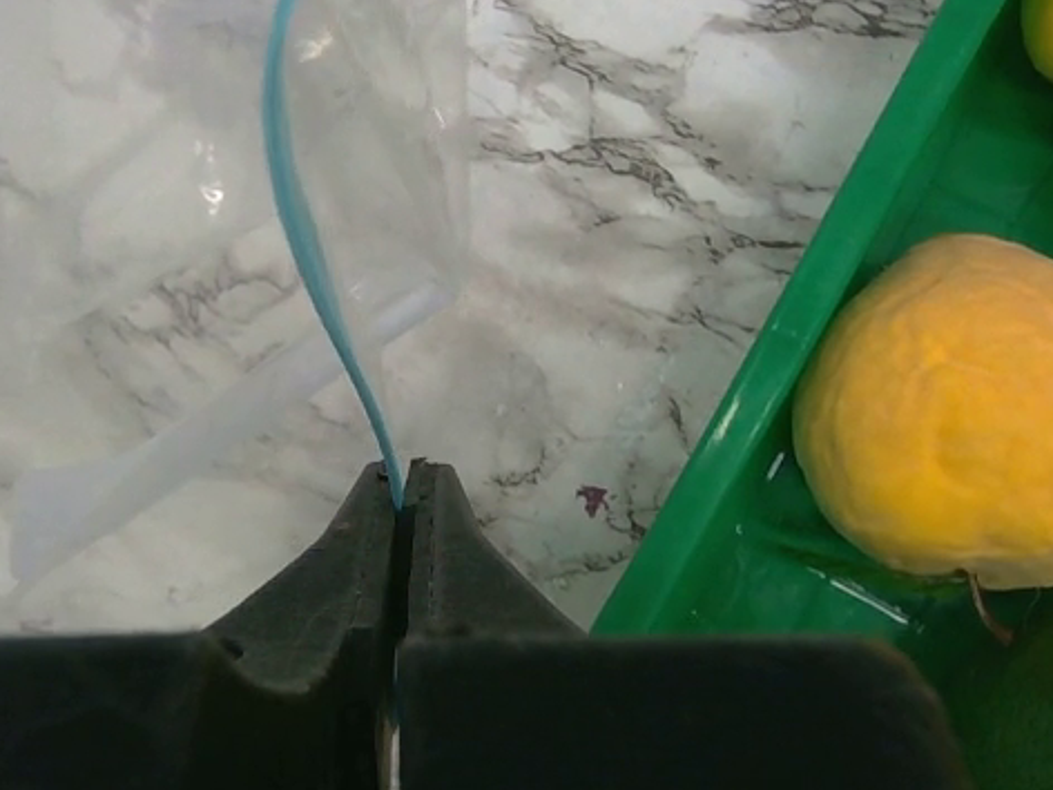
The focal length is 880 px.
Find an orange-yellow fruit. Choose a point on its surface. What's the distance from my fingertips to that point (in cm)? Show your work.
Where the fingertips would meet: pixel (418, 487), depth ≈ 14.9 cm
Orange-yellow fruit: pixel (978, 398), depth ≈ 17.2 cm
Ahead = object depth - fingertip depth = 17.2 - 14.9 = 2.3 cm
Right of the fingertips ≈ 11.0 cm
Down from the fingertips ≈ -1.4 cm
Straight-line distance = √(ahead² + right² + down²) = √(2.3² + 11.0² + (-1.4)²) = 11.3 cm
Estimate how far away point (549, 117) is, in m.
0.282
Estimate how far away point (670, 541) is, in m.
0.197
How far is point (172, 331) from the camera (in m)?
0.306
